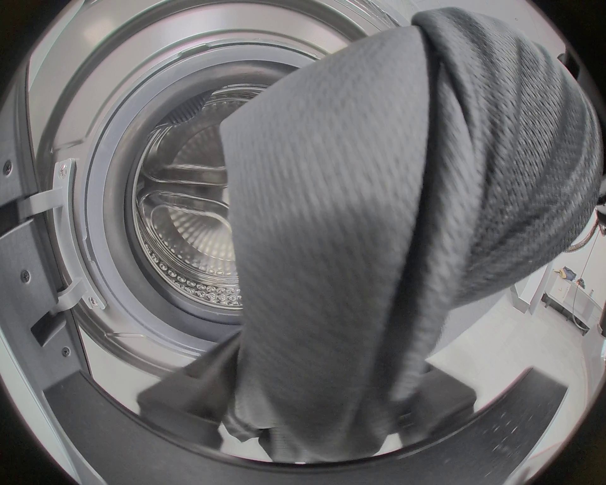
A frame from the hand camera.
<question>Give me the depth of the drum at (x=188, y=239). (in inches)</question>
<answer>It's 14.7 in away.</answer>
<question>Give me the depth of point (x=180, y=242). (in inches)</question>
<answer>It's 14.2 in away.</answer>
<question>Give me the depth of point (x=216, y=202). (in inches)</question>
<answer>It's 14.2 in away.</answer>
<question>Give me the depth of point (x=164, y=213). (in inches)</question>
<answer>It's 12.8 in away.</answer>
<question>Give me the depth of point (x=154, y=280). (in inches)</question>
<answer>It's 5.6 in away.</answer>
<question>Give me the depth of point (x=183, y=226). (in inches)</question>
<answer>It's 14.1 in away.</answer>
